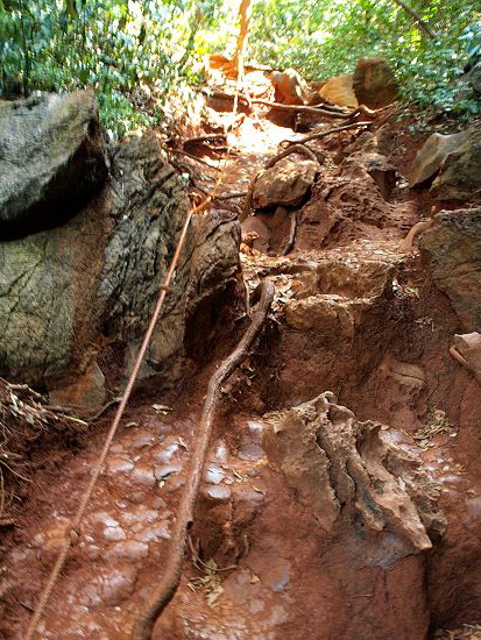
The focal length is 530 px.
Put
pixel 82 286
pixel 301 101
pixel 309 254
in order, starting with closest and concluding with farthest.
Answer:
pixel 82 286, pixel 309 254, pixel 301 101

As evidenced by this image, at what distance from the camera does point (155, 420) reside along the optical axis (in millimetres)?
3200

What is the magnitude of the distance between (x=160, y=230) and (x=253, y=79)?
25.8ft

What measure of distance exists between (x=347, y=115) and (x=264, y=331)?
536cm

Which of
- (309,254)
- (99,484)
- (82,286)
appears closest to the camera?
(99,484)

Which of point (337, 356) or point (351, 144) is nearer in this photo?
point (337, 356)

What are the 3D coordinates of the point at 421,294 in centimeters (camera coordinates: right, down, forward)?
(131, -18, 386)

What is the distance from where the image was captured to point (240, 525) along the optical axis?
263cm

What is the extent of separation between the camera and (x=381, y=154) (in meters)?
6.50

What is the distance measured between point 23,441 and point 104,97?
311 centimetres

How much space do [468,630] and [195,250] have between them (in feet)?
8.95

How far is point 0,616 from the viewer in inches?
81.1

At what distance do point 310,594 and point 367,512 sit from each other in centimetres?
47

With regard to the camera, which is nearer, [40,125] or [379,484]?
[379,484]

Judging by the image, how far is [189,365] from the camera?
11.4ft

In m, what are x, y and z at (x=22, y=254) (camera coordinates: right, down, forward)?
(-1.31, -0.39, 3.23)

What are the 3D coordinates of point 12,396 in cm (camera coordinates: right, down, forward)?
(-122, 41, 283)

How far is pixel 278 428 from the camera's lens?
8.91ft

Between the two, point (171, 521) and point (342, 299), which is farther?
point (342, 299)

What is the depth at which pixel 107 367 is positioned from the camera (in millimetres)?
3237

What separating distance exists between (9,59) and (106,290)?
1845 millimetres

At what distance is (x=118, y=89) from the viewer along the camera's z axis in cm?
574

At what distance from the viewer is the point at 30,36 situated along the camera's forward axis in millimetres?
3840
